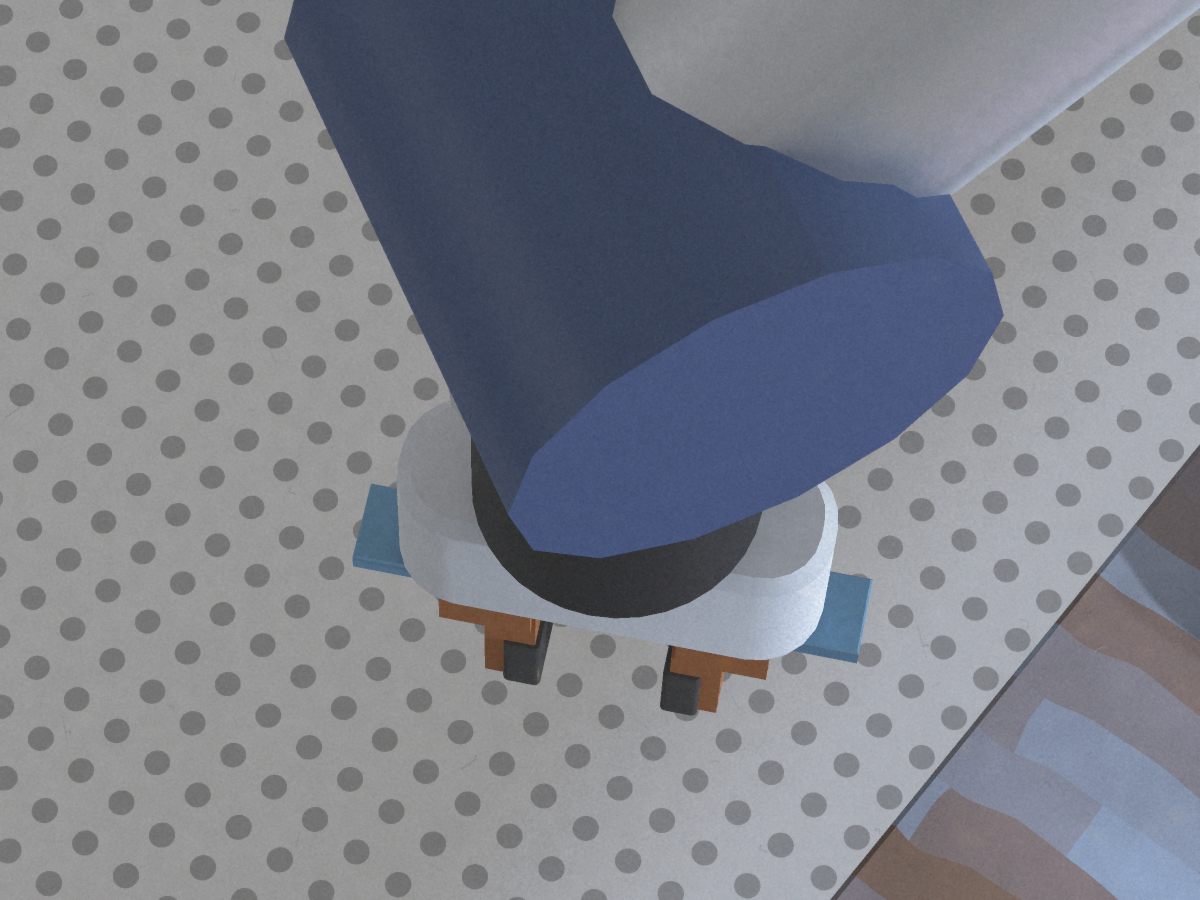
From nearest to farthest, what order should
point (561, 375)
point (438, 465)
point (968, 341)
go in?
point (561, 375) → point (968, 341) → point (438, 465)

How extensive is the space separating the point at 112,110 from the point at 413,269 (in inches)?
66.57

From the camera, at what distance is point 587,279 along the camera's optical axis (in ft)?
2.34

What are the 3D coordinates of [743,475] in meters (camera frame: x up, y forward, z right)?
(-0.005, 0.775, 0.028)

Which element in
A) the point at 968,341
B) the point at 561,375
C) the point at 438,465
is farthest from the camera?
the point at 438,465

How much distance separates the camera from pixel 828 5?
27.56 inches

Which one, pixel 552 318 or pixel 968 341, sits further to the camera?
pixel 968 341

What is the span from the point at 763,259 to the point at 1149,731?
621 millimetres

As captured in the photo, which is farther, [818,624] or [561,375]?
[818,624]

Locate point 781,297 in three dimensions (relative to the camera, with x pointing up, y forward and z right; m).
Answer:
(0.027, 0.705, 0.033)

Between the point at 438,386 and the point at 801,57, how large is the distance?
1638mm

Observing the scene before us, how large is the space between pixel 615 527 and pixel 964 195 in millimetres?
1644

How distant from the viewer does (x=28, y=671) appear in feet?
7.43

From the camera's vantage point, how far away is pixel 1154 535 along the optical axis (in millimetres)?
1323

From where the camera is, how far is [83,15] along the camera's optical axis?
8.001 ft

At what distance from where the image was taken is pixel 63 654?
2268 mm

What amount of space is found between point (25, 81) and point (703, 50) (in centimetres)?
175.4

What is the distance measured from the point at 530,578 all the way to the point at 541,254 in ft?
0.56

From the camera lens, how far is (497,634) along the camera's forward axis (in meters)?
0.96

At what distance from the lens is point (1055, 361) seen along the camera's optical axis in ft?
7.70

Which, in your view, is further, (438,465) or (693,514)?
(438,465)

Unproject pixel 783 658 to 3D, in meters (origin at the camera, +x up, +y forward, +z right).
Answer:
(-0.120, 2.269, 0.106)

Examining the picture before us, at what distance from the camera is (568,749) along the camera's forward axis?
2.25 m
